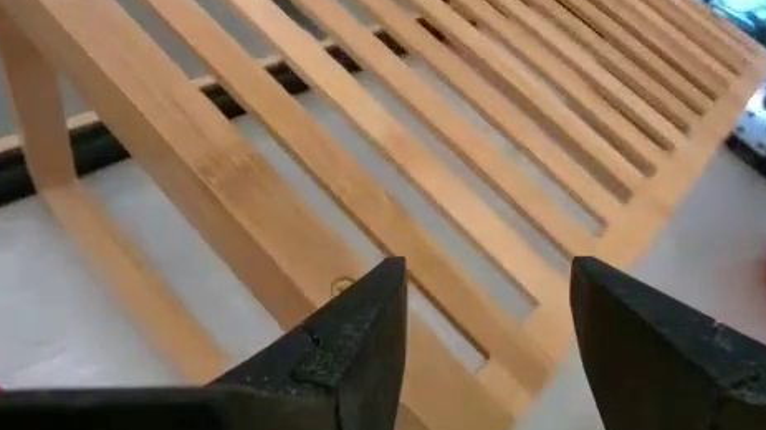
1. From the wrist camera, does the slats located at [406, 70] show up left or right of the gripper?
Left.
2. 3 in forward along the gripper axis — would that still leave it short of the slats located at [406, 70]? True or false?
True.
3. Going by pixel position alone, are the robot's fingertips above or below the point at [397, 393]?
Above.
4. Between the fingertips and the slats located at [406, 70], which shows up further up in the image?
The slats located at [406, 70].
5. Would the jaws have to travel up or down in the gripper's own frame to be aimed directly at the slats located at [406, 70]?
Up.
